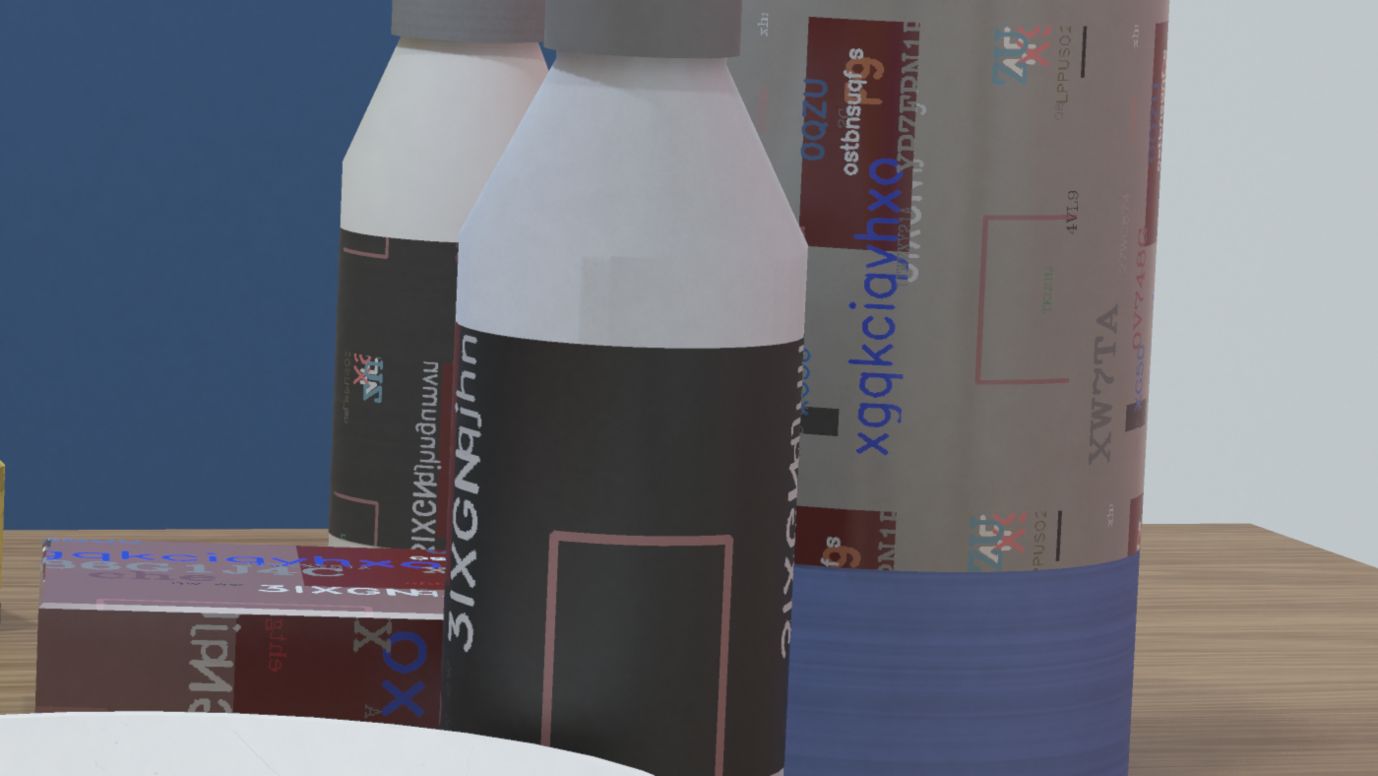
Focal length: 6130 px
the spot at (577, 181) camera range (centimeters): 91.9
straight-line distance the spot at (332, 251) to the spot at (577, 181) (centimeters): 71.0
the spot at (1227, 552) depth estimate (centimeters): 130.9
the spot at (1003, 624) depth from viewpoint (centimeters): 99.2
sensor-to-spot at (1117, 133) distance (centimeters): 99.4
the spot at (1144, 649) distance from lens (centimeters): 117.3
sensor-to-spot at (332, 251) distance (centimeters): 162.5
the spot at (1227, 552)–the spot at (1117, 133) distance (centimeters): 32.7
